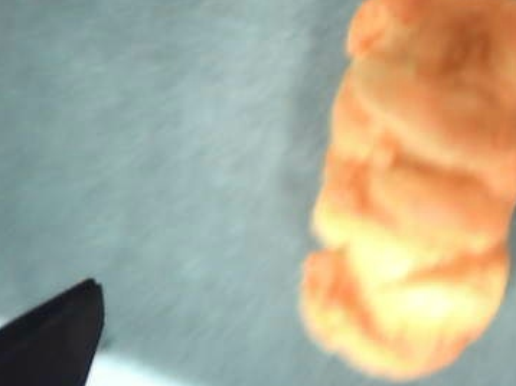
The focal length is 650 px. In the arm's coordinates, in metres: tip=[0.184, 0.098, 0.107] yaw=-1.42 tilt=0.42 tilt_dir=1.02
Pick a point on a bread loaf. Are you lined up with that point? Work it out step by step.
Bread loaf: at (430, 176)
Where the gripper would land: (388, 238)
Gap right in the image ≈ 0.010 m
Gap up in the image ≈ 0.017 m
Image right, in the arm's axes = (cos(yaw), sin(yaw)) = (cos(-1.42), sin(-1.42)) = (0.150, -0.989)
Image up, in the arm's axes = (-sin(yaw), cos(yaw)) = (0.989, 0.150)
Move = gap right × image right + gap up × image up = 0.010 × (0.150, -0.989) + 0.017 × (0.989, 0.150) = (0.018, -0.007) m
New position = tip + move = (0.184, 0.098) + (0.018, -0.007) = (0.202, 0.091) m
Distance to move = √(0.018² + (-0.007)²) = 0.019 m
Lined up (within 0.02 m)? 0.019 < 0.02, so yes
